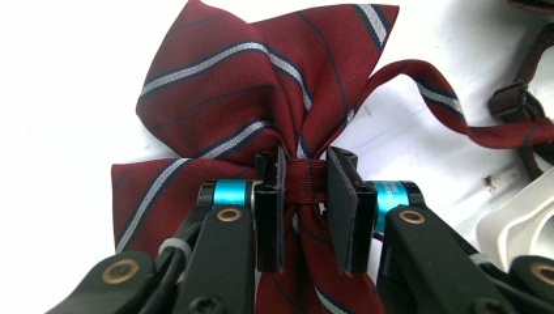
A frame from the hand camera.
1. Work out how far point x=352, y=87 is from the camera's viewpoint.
Point x=352, y=87 sits about 3.4 in away.
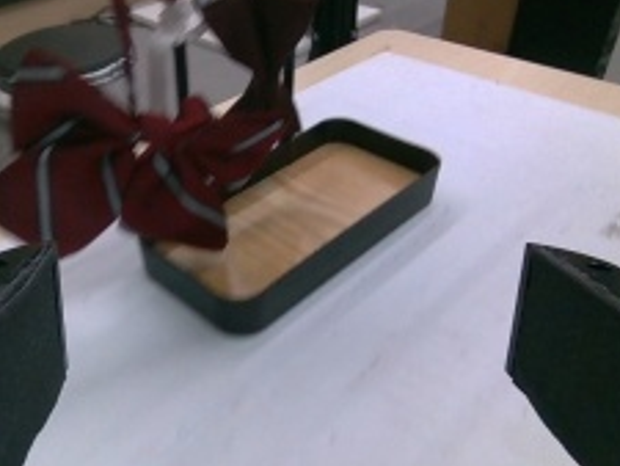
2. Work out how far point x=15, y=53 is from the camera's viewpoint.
Point x=15, y=53 sits about 48.5 in away.
